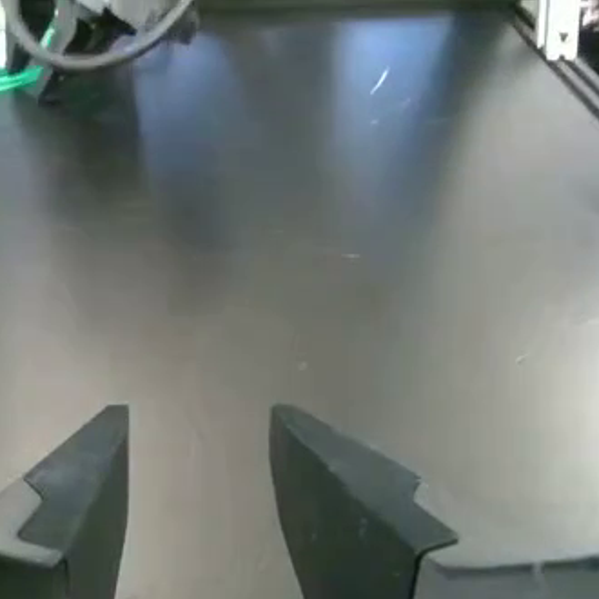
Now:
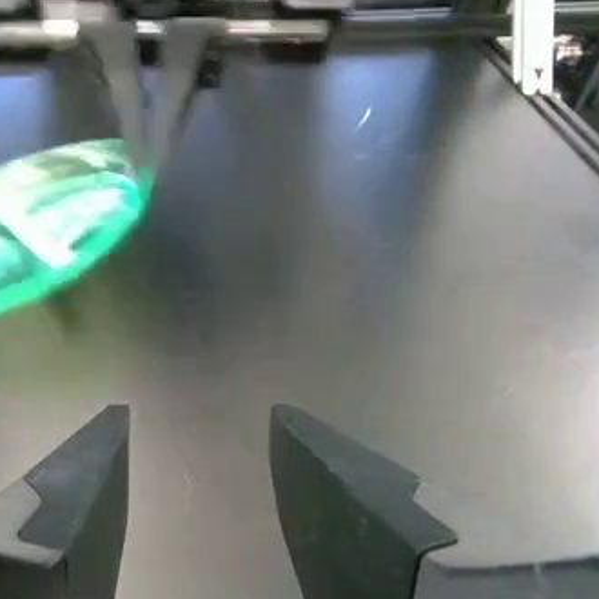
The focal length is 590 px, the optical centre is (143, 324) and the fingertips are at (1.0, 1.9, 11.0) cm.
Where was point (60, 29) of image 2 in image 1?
out of view
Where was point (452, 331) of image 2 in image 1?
[465, 299]
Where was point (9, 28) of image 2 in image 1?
out of view
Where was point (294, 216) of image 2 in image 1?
[305, 182]
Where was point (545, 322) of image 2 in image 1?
[561, 291]
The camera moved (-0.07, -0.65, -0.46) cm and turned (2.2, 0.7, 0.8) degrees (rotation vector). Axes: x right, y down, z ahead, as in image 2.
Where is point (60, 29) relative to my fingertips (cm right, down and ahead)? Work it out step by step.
Match in image 1: out of view, so can't triangulate
Depth by eye ≈ 29.4 cm
Right of the camera = (x − centre x) × depth / focal length = (60 − 143) × 29.4 / 590 = -4.1 cm
Down from the camera = (y − centre y) × depth / focal length = (29 − 324) × 29.4 / 590 = -14.7 cm
From the fingertips = (right, down, depth) − fingertips = (-4.1, -14.7, 29.4) − (1.0, 1.9, 11.0) = (-5.1, -16.6, 18.4) cm
Between the fingers? no
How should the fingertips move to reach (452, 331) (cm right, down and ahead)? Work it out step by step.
Match in image 1: (465, 299)
Lens distortion: small
Corrected for the turn = (465, 299) rotated by (-2.2, -0.7, -0.8) degrees = (455, 317)
Disparity in y = 317 − 331 = -14 px
Pixels from centre = 317 − 324 = -7 px
Depth = (focal length × move down − pixels from centre × move ahead) / disparity = (590 × (-0.65) − (-7) × (-0.46)) / (-14) = (-383.5 − 3.22) / (-14) = -386.72 / (-14) = 27.6 cm
Right of the camera = (x − centre x) × depth / focal length = (452 − 143) × 27.6 / 590 = 14.5 cm
Down from the camera = (y − centre y) × depth / focal length = (331 − 324) × 27.6 / 590 = 0.3 cm
From the fingertips = (right, down, depth) − fingertips = (14.5, 0.3, 27.6) − (1.0, 1.9, 11.0) = (13.5, -1.6, 16.6) cm
Between the fingers? no
